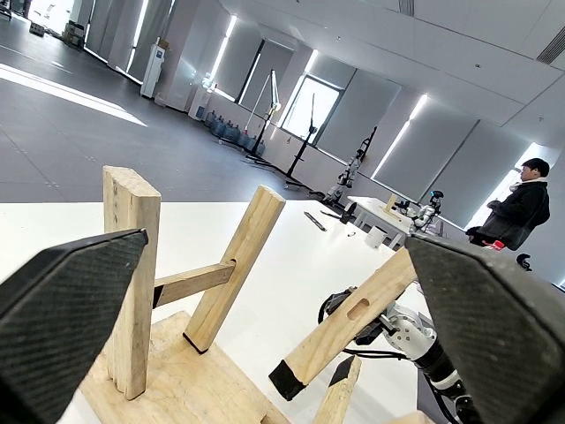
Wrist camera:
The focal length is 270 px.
range the surface at [173, 283] to the surface at [33, 171] (millimetres):
2095
the surface at [458, 258] depth (from camera) (millimetres):
68
nearest pick (the surface at [173, 283], the surface at [255, 397]):
surface at [173, 283]
sensor-to-surface at [367, 291] distance (millimetres):
282
